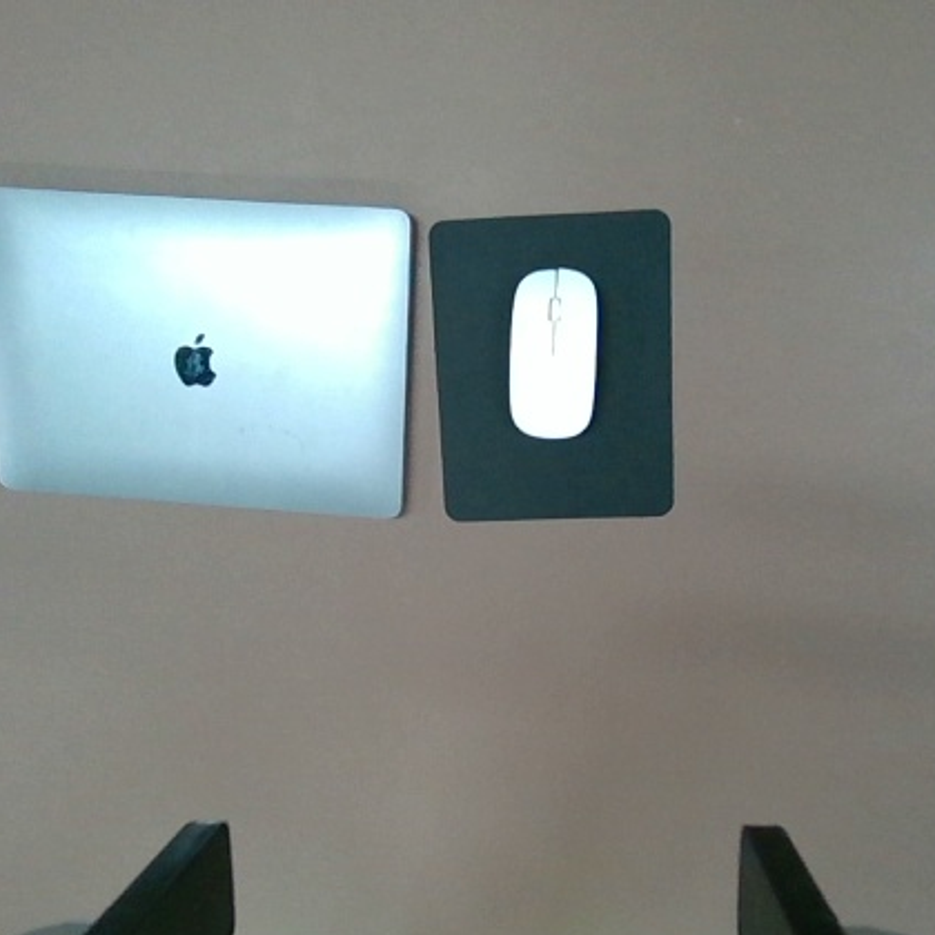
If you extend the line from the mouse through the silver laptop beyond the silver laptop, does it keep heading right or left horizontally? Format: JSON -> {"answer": "left"}
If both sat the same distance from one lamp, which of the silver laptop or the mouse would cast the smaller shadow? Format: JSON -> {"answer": "the mouse"}
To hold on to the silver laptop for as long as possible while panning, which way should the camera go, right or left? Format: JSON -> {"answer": "left"}
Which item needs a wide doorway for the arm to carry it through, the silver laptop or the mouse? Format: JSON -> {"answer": "the silver laptop"}
